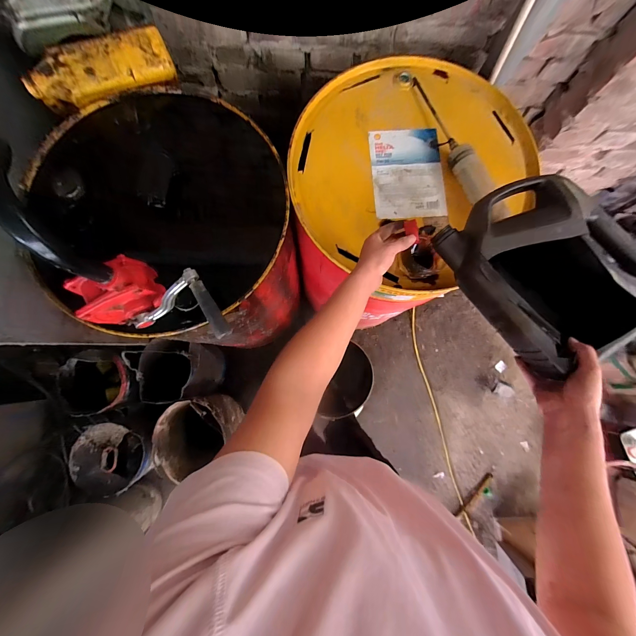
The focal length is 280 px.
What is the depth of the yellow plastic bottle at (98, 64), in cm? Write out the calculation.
Endpoints: (27, 90), (167, 47)
Actual size ≈ 31.3 cm
Apparent size = sqrt((167 - 27)^2 + (90 - 47)^2) = 146 px
Depth = focal length * actual size / apparent size = 280 * 31.3 / 146 = 60.0 cm
